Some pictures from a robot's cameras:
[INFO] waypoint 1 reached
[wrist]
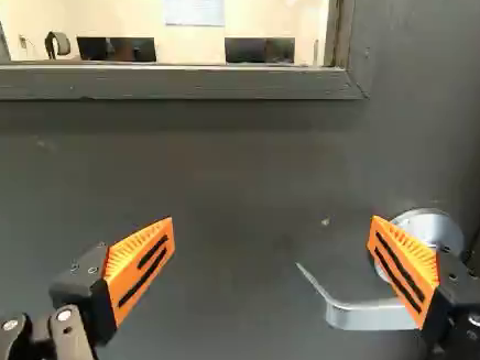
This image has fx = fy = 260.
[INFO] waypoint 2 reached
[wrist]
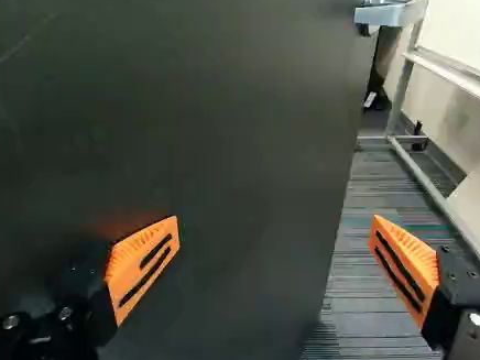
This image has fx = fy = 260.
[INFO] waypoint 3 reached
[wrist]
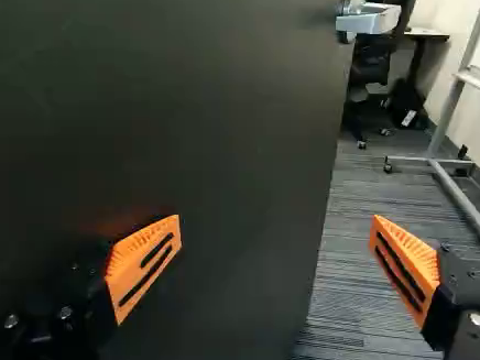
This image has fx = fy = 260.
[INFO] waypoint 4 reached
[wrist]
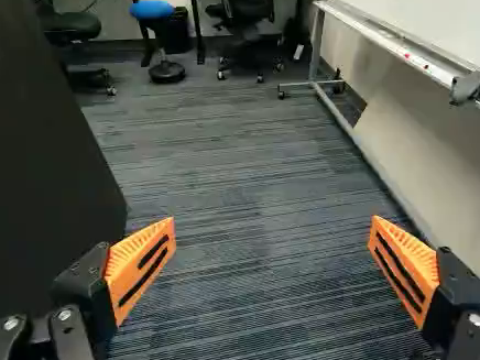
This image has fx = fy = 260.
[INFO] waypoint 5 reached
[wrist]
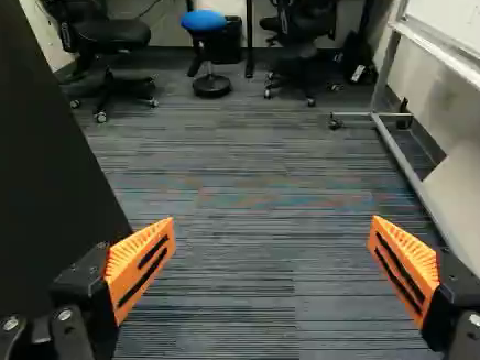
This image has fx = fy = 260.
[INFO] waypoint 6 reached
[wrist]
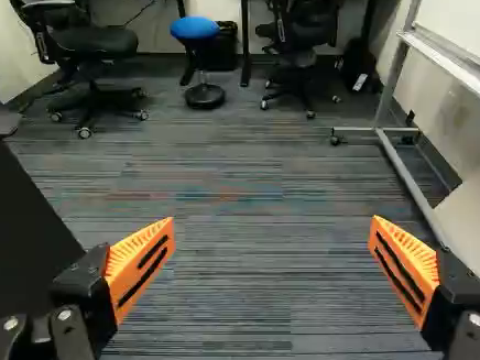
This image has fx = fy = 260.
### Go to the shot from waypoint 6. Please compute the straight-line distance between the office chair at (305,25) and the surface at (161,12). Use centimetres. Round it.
about 158 cm

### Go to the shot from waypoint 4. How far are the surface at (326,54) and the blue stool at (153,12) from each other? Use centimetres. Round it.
about 150 cm

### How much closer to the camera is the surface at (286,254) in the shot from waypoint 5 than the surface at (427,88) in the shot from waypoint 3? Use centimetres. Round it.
110 cm

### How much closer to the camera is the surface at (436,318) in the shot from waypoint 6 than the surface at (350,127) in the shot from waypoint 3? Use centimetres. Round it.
215 cm

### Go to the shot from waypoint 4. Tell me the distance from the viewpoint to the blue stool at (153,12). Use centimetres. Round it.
about 192 cm

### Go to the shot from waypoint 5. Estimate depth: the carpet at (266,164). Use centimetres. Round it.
about 152 cm

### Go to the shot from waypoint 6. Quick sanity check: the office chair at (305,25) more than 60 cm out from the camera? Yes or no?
yes

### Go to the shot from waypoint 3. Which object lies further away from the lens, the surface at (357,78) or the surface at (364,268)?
the surface at (357,78)

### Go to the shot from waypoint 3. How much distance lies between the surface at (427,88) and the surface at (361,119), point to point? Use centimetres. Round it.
about 63 cm

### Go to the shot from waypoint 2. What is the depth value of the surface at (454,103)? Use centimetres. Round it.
about 145 cm

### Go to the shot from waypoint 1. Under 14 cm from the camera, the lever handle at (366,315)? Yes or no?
no

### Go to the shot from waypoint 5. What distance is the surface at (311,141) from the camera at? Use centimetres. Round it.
about 166 cm

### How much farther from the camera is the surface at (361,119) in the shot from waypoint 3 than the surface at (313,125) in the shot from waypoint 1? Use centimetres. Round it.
223 cm

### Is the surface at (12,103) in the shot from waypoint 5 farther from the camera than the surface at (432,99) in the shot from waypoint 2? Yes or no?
no

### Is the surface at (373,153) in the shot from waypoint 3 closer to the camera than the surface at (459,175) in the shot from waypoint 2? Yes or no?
no

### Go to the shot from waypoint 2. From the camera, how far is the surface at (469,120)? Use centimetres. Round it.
about 133 cm

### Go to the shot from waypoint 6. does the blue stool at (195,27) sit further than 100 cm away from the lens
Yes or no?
yes

